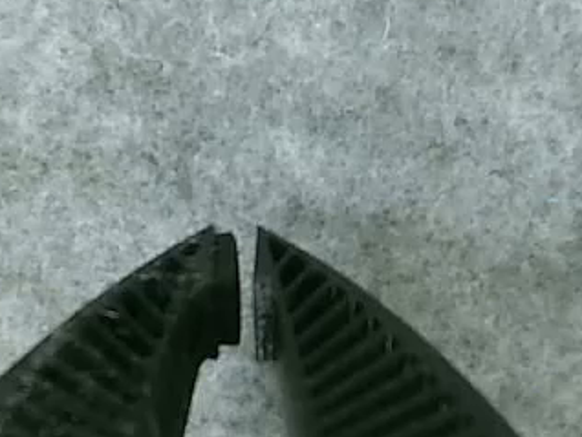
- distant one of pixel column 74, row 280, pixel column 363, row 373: pixel column 74, row 280
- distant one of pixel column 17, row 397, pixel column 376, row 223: pixel column 376, row 223
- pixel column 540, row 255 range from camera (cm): 13.7
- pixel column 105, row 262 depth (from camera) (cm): 13.6
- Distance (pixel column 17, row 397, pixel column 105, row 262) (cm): 4.3
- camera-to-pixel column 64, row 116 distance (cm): 13.4
